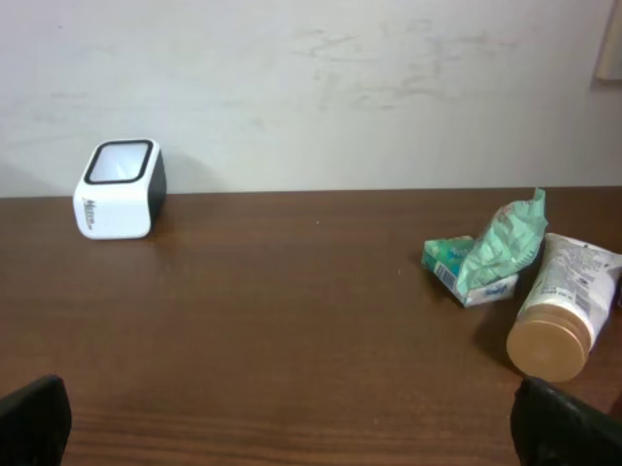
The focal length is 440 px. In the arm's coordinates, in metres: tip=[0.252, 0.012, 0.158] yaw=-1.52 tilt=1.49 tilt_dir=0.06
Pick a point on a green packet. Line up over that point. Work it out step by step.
Green packet: pixel (481, 261)
Spot straight below the gripper: below the image
Gap right in the image ≈ 0.152 m
Gap up in the image ≈ 0.241 m
Image right, in the arm's axes = (cos(yaw), sin(yaw)) = (cos(-1.52), sin(-1.52)) = (0.051, -0.999)
Image up, in the arm's axes = (-sin(yaw), cos(yaw)) = (0.999, 0.051)
Move = gap right · image right + gap up · image up = 0.152 · (0.051, -0.999) + 0.241 · (0.999, 0.051) = (0.249, -0.140) m
New position = tip + move = (0.252, 0.012) + (0.249, -0.140) = (0.501, -0.128) m
Length of the move = √(0.249² + (-0.140)²) = 0.286 m
Lined up before the move (within 0.02 m)? 0.286 ≥ 0.02, so no
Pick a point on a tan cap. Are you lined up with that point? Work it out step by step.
Tan cap: pixel (549, 337)
Spot straight below the gripper: below the image
Gap right in the image ≈ 0.170 m
Gap up in the image ≈ 0.162 m
Image right, in the arm's axes = (cos(yaw), sin(yaw)) = (cos(-1.52), sin(-1.52)) = (0.051, -0.999)
Image up, in the arm's axes = (-sin(yaw), cos(yaw)) = (0.999, 0.051)
Move = gap right · image right + gap up · image up = 0.170 · (0.051, -0.999) + 0.162 · (0.999, 0.051) = (0.171, -0.162) m
New position = tip + move = (0.252, 0.012) + (0.171, -0.162) = (0.423, -0.150) m
Length of the move = √(0.171² + (-0.162)²) = 0.236 m
Lined up (within 0.02 m)? 0.236 ≥ 0.02, so no
